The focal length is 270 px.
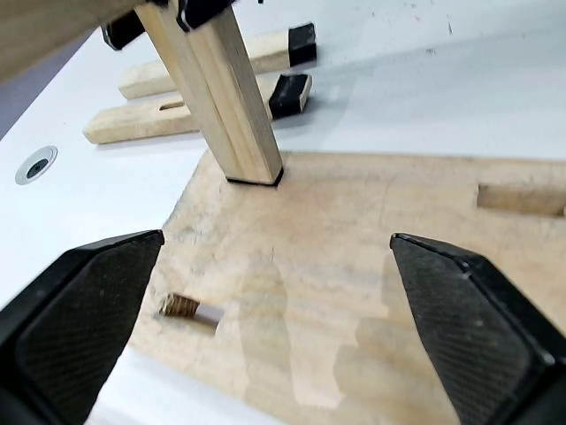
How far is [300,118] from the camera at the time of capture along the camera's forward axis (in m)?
0.231

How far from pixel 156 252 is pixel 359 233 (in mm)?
100

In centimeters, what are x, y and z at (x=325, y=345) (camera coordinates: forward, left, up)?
(12.6, -1.9, -5.6)

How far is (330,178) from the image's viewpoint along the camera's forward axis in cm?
17.3

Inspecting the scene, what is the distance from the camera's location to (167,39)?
0.139m

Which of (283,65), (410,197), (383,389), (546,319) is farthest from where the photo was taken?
(283,65)

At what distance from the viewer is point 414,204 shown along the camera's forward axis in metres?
0.147

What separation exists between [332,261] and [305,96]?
16.3cm

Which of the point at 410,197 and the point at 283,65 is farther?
the point at 283,65

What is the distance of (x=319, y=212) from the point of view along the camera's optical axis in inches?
6.28

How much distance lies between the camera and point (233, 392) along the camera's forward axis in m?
0.128

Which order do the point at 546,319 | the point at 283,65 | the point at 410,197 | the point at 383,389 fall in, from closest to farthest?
the point at 546,319 → the point at 383,389 → the point at 410,197 → the point at 283,65

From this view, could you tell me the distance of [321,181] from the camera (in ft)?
0.569

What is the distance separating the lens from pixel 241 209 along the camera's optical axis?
17.9 centimetres

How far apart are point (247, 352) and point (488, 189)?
15.4cm

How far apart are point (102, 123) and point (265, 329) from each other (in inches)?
11.44

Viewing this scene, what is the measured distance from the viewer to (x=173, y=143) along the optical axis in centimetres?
27.0

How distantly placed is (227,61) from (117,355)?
0.137 metres

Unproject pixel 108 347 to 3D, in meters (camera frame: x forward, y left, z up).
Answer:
(0.069, 0.045, -0.031)

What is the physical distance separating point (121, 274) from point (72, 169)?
0.311m

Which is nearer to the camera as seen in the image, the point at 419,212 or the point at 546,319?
the point at 546,319

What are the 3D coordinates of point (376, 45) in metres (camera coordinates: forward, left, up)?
(0.250, -0.086, 0.169)

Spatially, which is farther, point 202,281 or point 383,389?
point 202,281
